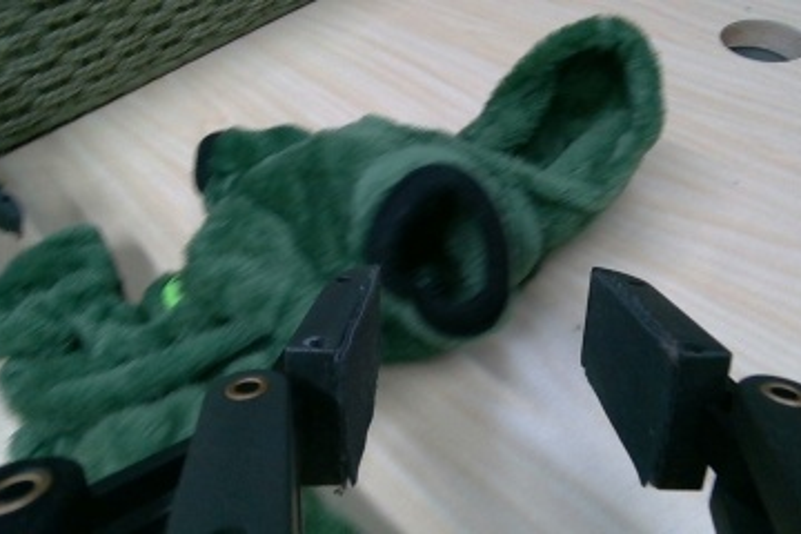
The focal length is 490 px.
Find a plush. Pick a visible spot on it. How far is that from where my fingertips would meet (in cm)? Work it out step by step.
Where the fingertips would meet: at (473, 295), depth ≈ 11.2 cm
Plush: at (437, 205), depth ≈ 15.1 cm
Forward = object depth − fingertip depth = 15.1 − 11.2 = 3.9 cm
Right of the fingertips ≈ -0.8 cm
Down from the fingertips ≈ -2.6 cm
Total distance = √(forward² + right² + down²) = √(3.9² + (-0.8)² + (-2.6)²) = 4.8 cm
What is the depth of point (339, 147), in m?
0.17
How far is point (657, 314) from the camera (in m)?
0.08
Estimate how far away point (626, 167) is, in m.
0.19
